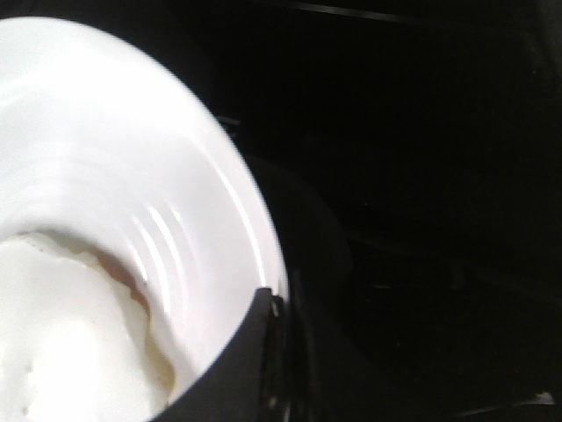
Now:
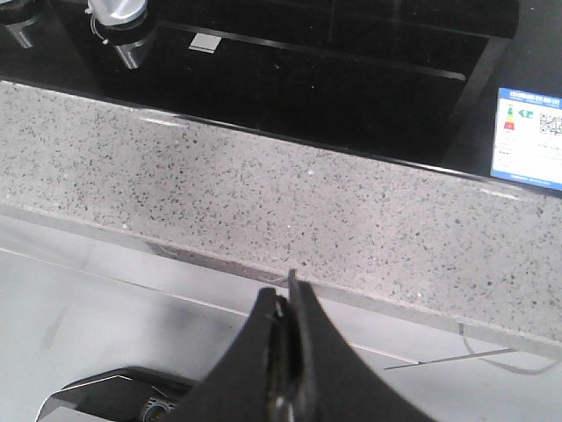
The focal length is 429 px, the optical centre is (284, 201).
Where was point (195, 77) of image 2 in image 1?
out of view
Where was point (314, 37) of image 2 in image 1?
out of view
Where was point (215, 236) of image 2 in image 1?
out of view
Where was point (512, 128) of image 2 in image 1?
out of view
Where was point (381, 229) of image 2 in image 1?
out of view
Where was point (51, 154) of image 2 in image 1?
out of view
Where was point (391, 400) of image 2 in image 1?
on the gripper
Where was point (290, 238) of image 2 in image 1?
out of view
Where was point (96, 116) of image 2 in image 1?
out of view
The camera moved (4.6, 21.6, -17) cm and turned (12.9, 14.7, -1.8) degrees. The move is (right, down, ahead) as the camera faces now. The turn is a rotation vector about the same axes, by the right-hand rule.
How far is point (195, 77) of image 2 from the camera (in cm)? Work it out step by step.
Match in image 1: out of view, so can't triangulate
Depth ≈ 29.8 cm
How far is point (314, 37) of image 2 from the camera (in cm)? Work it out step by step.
Match in image 1: out of view, so can't triangulate
Depth ≈ 30.6 cm
